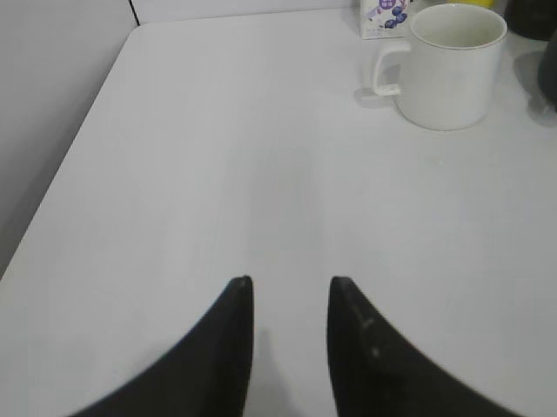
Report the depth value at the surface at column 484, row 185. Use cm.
Around 36.5 cm.
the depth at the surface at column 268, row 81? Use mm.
The surface at column 268, row 81 sits about 501 mm away.
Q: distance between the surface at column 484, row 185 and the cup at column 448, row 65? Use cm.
About 10.5 cm apart.
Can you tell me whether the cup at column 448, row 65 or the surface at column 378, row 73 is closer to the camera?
The cup at column 448, row 65 sits closer.
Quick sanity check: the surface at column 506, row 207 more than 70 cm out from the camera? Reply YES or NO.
NO
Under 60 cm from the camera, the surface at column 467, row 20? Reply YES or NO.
YES
